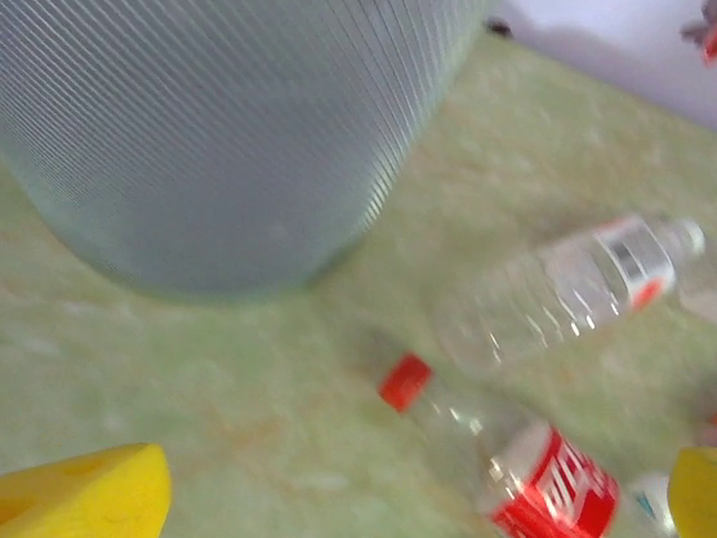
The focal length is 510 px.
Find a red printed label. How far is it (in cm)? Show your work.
Pixel: (557, 520)
Edge pixels: (524, 485), (602, 535)
Span in the image = sqrt((602 - 524)^2 + (535 - 485)^2) = 93 px
Physical span ≈ 4.3 cm
Depth = focal length * physical span / span in the image = 510 * 4.3 / 93 = 23.6 cm
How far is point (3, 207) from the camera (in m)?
0.280
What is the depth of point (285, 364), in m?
0.290
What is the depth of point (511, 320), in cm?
27.9
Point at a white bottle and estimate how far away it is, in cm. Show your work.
Pixel: (560, 290)
Edge pixels: (554, 244), (589, 330)
Span in the image = sqrt((589 - 554)^2 + (330 - 244)^2) = 93 px
Physical span ≈ 5.7 cm
Depth = focal length * physical span / span in the image = 510 * 5.7 / 93 = 31.3 cm
